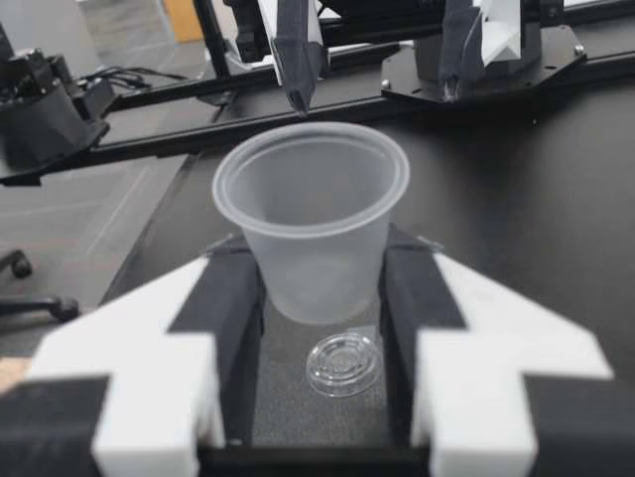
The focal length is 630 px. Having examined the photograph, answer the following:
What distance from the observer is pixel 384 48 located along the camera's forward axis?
816 mm

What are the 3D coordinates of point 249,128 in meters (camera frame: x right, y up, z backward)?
(-0.072, 0.134, -0.712)

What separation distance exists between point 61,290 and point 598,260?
2.238 metres

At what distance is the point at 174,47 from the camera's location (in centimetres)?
516.4

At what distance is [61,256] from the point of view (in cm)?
254.8

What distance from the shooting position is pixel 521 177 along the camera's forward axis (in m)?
0.508

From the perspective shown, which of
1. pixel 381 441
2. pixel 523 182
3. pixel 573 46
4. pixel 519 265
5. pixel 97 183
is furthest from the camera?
pixel 97 183

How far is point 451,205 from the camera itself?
1.631 ft

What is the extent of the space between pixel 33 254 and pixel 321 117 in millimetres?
2262

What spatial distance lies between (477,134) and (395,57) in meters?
0.195

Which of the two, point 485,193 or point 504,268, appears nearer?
point 504,268

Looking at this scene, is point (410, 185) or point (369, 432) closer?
point (369, 432)

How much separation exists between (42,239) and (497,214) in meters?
2.594

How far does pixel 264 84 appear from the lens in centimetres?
86.5

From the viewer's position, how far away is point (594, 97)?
0.594 meters

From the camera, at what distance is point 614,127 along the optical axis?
539mm

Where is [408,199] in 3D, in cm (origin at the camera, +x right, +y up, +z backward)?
(7.8, 4.0, -52.2)
